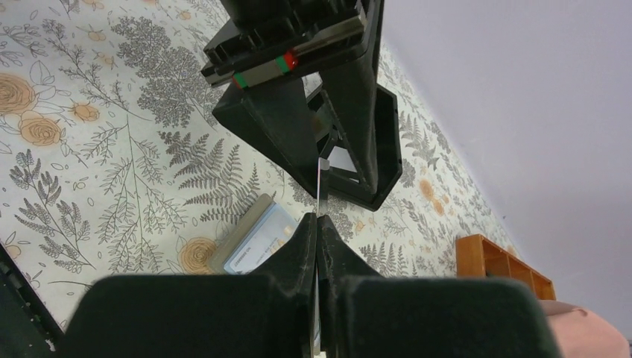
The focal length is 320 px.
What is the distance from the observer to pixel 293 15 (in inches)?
5.24

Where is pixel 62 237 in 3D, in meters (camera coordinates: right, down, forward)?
(-0.207, 0.044, 0.256)

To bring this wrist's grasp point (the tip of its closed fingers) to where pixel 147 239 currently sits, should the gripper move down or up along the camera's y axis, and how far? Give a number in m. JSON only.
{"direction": "down", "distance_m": 0.033}

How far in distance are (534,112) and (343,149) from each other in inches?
16.00

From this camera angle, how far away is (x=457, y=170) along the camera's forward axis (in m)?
0.69

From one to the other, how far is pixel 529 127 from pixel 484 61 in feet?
0.52

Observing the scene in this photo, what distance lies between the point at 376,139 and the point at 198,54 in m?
0.27

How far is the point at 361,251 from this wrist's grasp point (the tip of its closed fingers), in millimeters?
310

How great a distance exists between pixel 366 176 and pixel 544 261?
2.514ft

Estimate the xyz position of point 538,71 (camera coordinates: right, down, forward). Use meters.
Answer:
(0.400, -0.202, 0.582)

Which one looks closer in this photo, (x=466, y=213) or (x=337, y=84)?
(x=337, y=84)

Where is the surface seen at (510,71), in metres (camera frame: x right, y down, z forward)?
(0.365, -0.212, 0.608)

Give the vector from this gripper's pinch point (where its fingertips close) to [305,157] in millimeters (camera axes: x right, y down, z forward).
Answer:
(-7, -33, 39)

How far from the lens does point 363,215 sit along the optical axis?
0.47 meters

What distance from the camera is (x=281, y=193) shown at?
1.309 feet

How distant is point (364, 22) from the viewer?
125 mm

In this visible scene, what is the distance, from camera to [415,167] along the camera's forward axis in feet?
1.97

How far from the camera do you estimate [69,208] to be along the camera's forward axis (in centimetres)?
26.6

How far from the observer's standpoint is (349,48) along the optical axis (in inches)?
4.97

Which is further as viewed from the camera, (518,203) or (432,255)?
(518,203)

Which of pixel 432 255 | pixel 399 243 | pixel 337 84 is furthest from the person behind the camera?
pixel 432 255

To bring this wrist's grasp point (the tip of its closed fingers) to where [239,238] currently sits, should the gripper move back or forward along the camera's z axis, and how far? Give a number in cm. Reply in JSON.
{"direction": "forward", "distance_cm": 18.1}

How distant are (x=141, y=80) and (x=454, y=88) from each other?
23.50 inches

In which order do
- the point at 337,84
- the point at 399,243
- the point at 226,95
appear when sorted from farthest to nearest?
the point at 399,243
the point at 226,95
the point at 337,84

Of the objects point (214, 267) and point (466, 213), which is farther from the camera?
point (466, 213)

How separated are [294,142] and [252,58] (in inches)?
2.16

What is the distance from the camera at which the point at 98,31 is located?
0.34 meters
